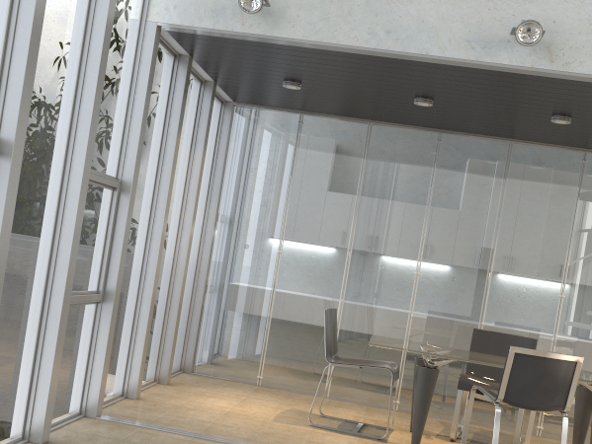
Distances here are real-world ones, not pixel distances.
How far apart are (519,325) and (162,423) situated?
3.76m

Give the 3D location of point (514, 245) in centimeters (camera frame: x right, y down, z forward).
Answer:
(204, 22, 828)

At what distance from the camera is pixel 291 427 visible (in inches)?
260

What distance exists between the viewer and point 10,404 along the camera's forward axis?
4.69 meters

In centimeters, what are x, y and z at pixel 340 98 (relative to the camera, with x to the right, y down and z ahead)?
(38, -105, 756)

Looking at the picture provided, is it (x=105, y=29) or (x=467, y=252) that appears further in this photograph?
(x=467, y=252)

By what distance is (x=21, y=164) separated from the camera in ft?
13.7

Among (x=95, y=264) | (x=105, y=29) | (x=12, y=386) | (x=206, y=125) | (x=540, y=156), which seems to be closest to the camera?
(x=12, y=386)

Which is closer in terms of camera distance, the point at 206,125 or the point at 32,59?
the point at 32,59

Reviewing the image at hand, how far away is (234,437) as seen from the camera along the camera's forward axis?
19.5 ft

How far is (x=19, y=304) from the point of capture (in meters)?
4.63

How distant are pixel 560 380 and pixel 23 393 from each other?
3.58 m

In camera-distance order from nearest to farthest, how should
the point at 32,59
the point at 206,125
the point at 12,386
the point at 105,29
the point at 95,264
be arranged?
the point at 32,59
the point at 12,386
the point at 105,29
the point at 95,264
the point at 206,125

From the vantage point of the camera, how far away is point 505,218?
8310mm

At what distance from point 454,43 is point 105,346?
3.02 metres

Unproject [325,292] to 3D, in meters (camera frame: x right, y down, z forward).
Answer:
(0.29, 0.68, 8.45)

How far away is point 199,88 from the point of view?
7.71 m

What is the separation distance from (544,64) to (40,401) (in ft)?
12.1

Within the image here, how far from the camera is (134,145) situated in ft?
19.3

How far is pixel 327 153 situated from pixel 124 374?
3058 millimetres

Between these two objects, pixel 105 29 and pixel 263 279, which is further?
pixel 263 279

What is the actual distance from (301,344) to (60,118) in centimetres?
422

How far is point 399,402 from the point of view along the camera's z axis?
8267 millimetres
